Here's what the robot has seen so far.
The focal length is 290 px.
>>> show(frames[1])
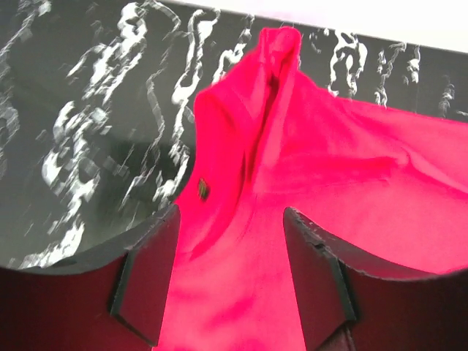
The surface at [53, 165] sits 0.283 m from the camera.
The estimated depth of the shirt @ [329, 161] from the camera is 0.294 m.
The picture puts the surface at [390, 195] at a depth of 0.312 m.
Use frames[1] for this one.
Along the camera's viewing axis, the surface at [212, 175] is 0.285 m out.
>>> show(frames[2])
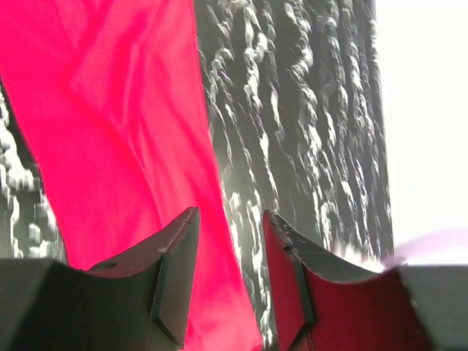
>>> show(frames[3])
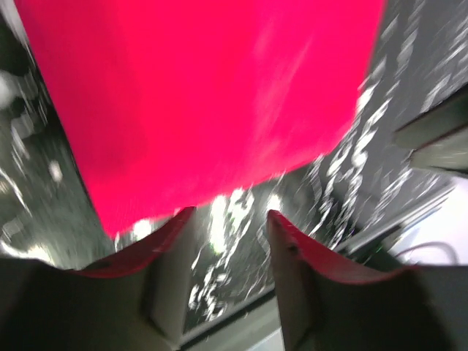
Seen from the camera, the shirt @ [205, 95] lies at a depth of 0.167 m.
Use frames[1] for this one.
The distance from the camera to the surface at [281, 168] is 0.296 m.
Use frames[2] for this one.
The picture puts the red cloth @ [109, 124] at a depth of 0.313 m.
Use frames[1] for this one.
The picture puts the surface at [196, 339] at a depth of 0.283 m.
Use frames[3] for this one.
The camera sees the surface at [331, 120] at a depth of 0.225 m.
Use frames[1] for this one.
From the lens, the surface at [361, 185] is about 0.309 m away.
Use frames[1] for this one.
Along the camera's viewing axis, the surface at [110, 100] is 0.293 m out.
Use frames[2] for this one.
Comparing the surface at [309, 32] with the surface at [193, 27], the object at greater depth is the surface at [309, 32].
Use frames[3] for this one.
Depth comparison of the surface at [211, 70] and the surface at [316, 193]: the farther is the surface at [316, 193].
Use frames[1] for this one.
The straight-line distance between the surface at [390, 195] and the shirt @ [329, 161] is 0.085 m.
